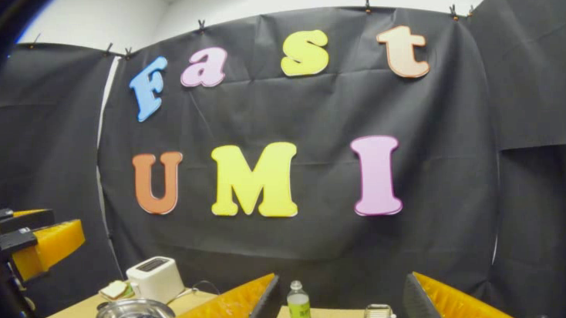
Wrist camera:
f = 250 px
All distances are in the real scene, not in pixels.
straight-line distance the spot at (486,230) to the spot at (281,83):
105.5 cm.
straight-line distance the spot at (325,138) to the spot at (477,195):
63.2 cm.
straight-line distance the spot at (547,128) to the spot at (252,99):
107.8 cm.
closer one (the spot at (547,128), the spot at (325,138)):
The spot at (547,128).
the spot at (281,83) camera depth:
99.5 cm.
